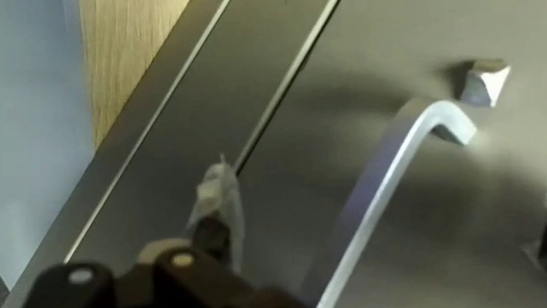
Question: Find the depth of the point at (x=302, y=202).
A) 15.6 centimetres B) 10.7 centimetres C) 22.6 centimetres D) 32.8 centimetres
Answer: C)

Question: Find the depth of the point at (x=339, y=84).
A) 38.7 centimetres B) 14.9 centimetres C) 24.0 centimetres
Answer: C)

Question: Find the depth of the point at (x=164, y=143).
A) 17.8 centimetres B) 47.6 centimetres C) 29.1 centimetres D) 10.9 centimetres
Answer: C)

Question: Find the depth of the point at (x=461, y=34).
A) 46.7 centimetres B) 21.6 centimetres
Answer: B)

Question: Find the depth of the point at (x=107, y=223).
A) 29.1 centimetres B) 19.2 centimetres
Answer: A)

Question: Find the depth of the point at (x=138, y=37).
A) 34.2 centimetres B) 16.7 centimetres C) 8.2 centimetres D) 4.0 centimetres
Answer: A)

